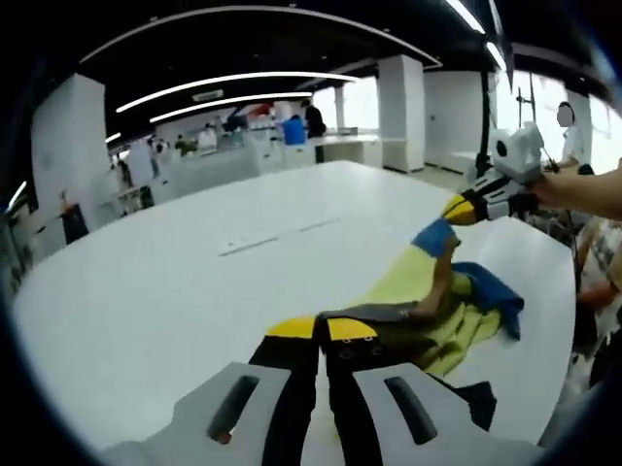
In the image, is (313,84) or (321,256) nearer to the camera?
(321,256)

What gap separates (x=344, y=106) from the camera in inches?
211.45

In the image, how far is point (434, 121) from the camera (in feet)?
12.479

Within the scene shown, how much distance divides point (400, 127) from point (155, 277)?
177.33 inches

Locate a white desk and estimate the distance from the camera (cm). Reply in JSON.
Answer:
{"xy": [165, 291], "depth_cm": 27.9}

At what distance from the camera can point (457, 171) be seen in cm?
375.3

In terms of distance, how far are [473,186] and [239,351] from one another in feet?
1.272

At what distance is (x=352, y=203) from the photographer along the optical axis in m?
0.568

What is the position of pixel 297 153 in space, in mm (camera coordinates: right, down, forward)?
(-254, -873, 2299)

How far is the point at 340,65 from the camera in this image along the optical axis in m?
4.136

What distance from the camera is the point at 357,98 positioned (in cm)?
488.6

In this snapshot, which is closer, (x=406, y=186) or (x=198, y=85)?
(x=406, y=186)

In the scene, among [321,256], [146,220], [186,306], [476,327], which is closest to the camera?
[476,327]

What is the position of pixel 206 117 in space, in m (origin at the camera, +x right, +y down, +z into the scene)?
(-3.404, -3.331, 4.884)

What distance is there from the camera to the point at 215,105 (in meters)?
4.859

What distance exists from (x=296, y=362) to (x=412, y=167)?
4.558 meters

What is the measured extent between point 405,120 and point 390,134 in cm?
54.6

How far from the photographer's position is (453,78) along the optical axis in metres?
2.873
